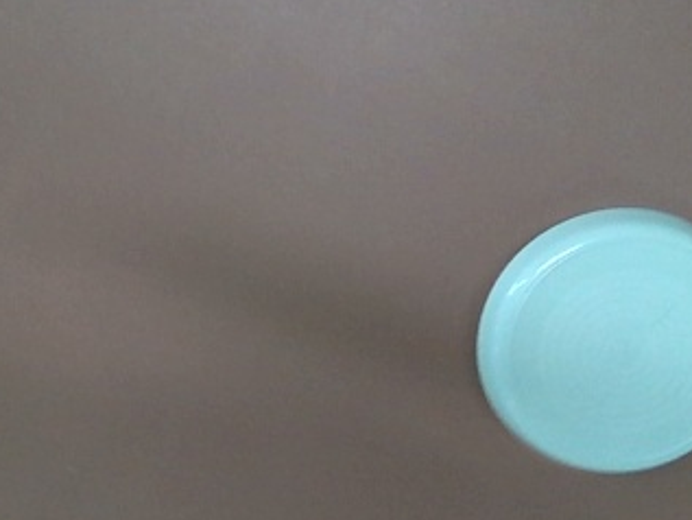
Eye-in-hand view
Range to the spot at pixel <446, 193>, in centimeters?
55.9 centimeters
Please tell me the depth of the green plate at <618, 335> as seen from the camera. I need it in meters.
0.563 meters
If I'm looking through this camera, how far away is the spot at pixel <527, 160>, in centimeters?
55.5 centimeters
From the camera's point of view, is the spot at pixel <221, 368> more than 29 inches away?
no
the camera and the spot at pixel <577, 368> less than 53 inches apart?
yes
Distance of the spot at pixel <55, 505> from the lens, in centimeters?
60.4 centimeters
